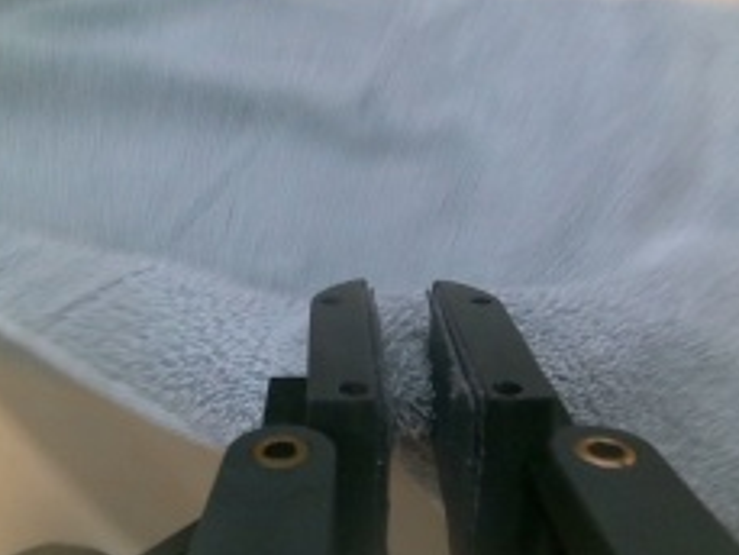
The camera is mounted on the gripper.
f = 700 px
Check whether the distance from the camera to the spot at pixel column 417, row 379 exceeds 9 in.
no
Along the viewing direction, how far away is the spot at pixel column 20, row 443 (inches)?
about 8.5 in
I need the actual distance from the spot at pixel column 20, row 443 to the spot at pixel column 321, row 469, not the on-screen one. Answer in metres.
about 0.187 m
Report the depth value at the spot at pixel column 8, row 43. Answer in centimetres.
about 30.8 cm
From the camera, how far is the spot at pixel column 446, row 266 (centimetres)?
about 22.7 cm
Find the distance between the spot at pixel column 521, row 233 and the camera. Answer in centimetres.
about 23.3 cm
